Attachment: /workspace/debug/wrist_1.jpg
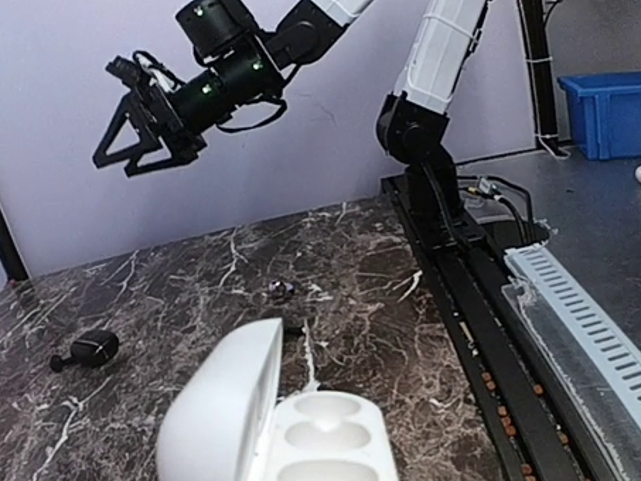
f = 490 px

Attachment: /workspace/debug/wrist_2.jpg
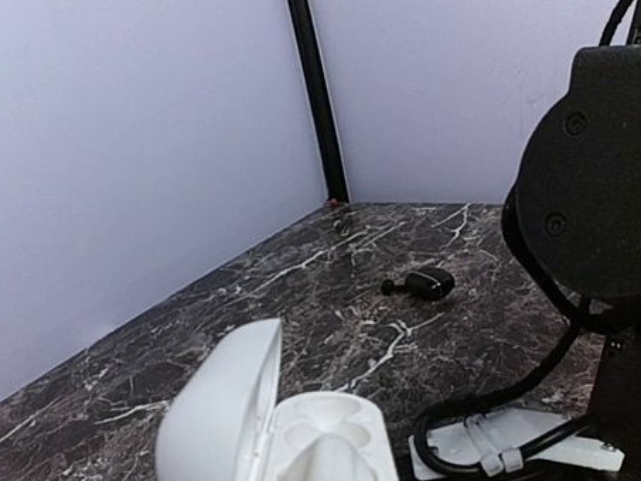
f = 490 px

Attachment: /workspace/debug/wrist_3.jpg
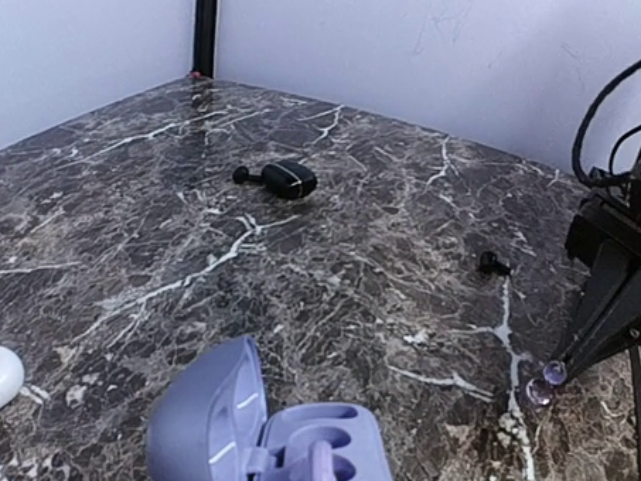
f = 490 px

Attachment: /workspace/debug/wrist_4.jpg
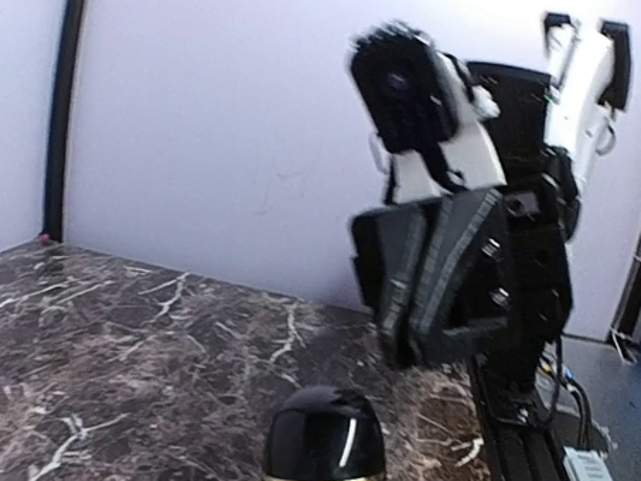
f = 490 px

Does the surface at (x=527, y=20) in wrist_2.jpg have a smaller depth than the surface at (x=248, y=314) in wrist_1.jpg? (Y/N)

N

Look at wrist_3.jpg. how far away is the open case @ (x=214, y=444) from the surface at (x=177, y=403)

roughly 0.4 inches

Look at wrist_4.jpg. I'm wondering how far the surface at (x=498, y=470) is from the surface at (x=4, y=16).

roughly 34.1 inches

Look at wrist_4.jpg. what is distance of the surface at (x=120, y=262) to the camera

roughly 27.9 inches

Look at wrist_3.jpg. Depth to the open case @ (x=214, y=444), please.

roughly 2.8 inches

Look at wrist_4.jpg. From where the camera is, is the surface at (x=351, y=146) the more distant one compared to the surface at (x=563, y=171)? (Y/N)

Y

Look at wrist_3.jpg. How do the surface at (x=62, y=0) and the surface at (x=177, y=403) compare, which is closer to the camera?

the surface at (x=177, y=403)

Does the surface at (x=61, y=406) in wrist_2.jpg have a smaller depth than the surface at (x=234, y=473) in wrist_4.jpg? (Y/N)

N

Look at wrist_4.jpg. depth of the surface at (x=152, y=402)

roughly 15.3 inches

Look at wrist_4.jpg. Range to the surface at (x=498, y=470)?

roughly 14.6 inches

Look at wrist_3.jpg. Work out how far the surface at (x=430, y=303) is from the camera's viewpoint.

roughly 14.1 inches

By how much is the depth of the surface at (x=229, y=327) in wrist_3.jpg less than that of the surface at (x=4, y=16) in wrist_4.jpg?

10.7 inches

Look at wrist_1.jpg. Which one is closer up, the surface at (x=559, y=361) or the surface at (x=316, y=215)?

the surface at (x=559, y=361)

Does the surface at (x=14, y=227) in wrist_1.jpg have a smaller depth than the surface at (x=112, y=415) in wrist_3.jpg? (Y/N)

N

